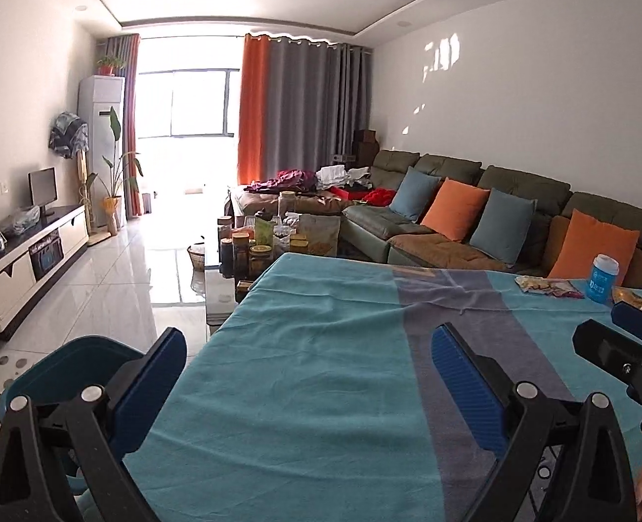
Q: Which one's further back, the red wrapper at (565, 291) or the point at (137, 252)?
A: The point at (137, 252)
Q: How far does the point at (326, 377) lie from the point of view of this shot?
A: 0.8 feet
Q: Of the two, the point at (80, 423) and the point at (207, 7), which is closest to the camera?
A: The point at (80, 423)
